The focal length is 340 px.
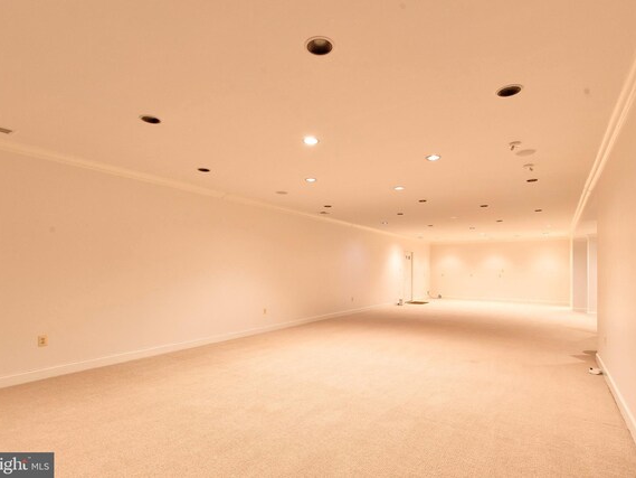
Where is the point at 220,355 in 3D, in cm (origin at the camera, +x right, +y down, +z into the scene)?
(-146, 176, 519)

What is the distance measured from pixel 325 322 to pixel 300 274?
136cm

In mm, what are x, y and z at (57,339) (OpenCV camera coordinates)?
(-3169, 1229, 4283)

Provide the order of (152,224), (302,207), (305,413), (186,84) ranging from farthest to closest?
(302,207) → (152,224) → (305,413) → (186,84)

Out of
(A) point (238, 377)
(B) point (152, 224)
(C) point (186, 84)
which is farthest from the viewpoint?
(B) point (152, 224)

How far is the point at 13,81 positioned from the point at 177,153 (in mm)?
1656

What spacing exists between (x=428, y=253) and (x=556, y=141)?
12371 millimetres

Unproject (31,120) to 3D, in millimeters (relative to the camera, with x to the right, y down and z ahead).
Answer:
(-2737, -1136, 3378)

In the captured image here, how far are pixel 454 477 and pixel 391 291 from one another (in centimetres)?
1025

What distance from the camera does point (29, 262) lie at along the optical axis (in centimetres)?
414

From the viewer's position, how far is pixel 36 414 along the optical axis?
3164 millimetres

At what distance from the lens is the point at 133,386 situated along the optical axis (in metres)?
3.85

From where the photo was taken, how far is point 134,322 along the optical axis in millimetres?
5028

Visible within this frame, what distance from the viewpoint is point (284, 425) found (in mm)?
2859

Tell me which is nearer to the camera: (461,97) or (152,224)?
(461,97)

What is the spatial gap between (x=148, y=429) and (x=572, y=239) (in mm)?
12835

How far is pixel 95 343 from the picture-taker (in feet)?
15.1

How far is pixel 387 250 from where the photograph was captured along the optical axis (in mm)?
11961

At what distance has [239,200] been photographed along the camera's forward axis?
6642 mm

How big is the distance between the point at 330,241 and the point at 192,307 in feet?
14.0

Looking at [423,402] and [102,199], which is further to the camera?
[102,199]

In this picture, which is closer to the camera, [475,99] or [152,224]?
[475,99]

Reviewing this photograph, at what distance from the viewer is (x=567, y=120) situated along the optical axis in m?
2.99
